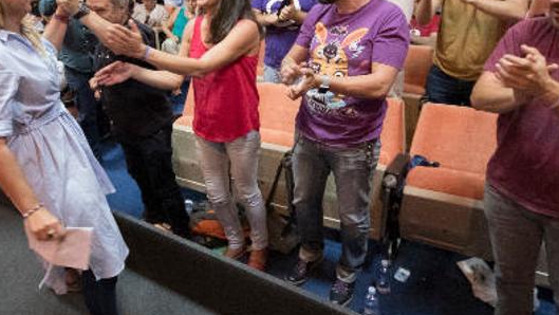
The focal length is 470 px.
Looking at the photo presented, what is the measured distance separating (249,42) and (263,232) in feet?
3.39

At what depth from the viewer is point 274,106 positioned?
301 centimetres

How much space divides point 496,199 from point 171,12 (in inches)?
192

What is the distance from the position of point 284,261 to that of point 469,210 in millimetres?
1022

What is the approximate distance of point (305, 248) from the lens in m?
2.44

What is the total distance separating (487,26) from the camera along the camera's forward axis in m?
2.41

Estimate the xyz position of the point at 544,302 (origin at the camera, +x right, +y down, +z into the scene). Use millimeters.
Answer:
(1270, 692, 2200)

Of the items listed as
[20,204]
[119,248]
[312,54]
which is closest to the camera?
[20,204]

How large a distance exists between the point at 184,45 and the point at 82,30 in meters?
1.43

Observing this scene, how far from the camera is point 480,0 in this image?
7.27ft

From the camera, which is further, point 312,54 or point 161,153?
point 161,153

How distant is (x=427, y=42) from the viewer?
377 centimetres

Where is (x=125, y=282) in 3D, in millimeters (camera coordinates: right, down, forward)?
(-710, 577, 2251)

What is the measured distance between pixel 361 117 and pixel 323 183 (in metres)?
0.43

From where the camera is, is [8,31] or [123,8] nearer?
[8,31]

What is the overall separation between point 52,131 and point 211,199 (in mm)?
1018

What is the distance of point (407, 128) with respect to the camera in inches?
128

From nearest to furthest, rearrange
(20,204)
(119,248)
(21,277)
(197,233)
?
(20,204) → (119,248) → (21,277) → (197,233)

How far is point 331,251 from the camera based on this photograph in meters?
2.65

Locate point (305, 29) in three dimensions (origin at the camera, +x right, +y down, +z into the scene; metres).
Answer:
(0.12, -0.57, 2.05)

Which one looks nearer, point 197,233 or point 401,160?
point 401,160

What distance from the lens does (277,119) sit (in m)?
2.96

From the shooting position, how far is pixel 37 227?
140 centimetres
